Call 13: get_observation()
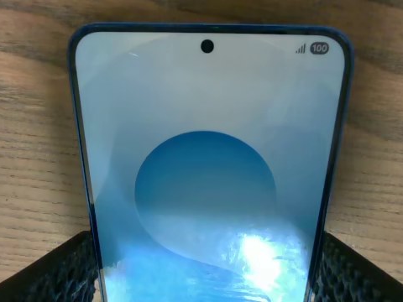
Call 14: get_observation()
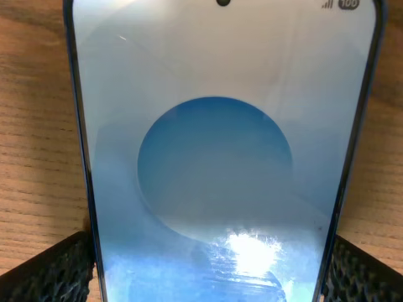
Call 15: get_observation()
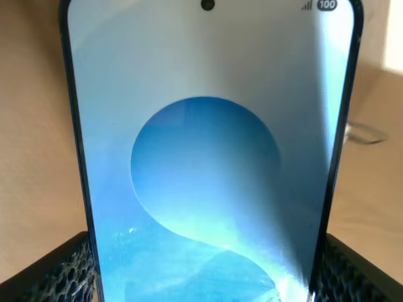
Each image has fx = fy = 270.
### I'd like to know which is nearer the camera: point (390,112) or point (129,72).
point (129,72)

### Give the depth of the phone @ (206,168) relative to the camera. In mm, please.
about 80 mm

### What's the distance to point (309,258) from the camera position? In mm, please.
about 87 mm

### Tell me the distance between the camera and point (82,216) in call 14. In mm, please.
about 94 mm

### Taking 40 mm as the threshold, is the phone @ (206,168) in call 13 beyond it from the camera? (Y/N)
Y

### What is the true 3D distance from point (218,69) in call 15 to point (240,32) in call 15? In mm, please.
about 10 mm

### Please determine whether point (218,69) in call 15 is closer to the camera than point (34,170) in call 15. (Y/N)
Y

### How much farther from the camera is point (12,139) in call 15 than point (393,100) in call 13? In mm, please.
60 mm

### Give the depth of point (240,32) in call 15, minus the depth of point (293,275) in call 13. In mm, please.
-23 mm

